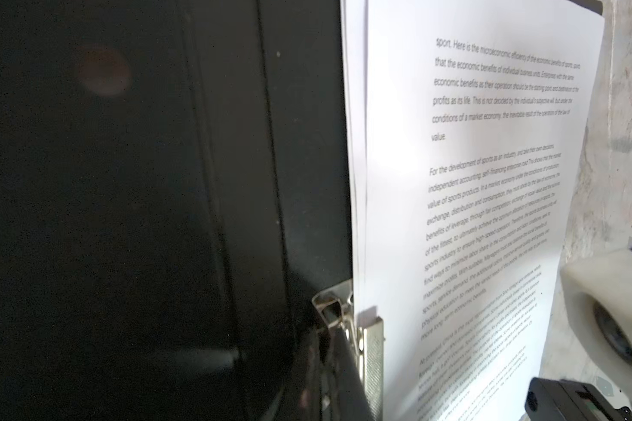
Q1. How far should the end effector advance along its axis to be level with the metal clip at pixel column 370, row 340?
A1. 1.2 cm

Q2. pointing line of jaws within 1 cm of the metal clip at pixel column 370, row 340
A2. No

